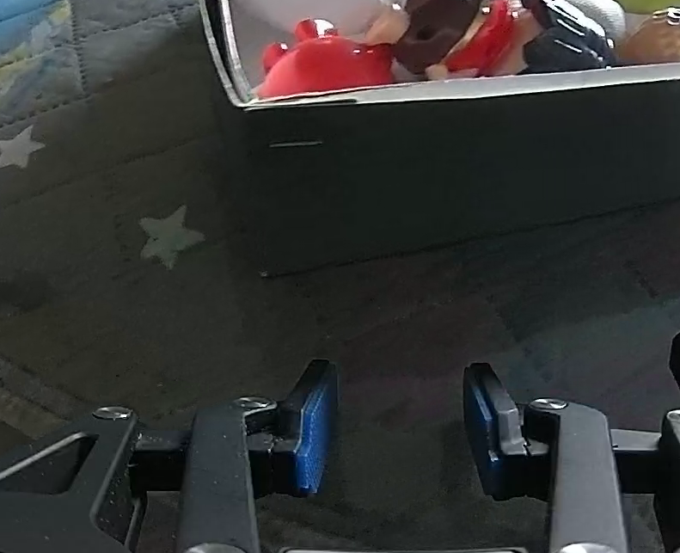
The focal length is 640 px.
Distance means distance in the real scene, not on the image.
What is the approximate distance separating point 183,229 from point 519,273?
11.8 centimetres

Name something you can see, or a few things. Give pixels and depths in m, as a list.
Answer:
- dark green cardboard box (536, 160): 0.185 m
- red toy (312, 65): 0.202 m

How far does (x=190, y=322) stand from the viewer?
0.20m

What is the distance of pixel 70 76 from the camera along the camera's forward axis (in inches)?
10.94

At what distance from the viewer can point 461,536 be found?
15.9 centimetres

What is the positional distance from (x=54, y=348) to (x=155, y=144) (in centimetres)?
9.7

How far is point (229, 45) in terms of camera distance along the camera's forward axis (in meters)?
0.17

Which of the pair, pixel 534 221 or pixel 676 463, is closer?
pixel 676 463

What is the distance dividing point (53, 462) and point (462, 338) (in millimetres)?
138

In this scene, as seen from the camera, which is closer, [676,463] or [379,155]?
[676,463]

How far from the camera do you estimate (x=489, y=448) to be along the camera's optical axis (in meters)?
0.11

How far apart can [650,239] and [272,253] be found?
0.458ft

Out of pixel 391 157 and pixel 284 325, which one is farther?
pixel 284 325

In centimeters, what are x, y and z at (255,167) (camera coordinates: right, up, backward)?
(-2.2, 2.8, -16.5)

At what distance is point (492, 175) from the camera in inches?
7.37

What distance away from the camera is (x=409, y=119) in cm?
16.0

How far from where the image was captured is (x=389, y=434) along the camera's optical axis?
0.18 metres

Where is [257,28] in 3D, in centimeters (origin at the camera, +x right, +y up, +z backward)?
(-3.8, 10.8, -26.6)
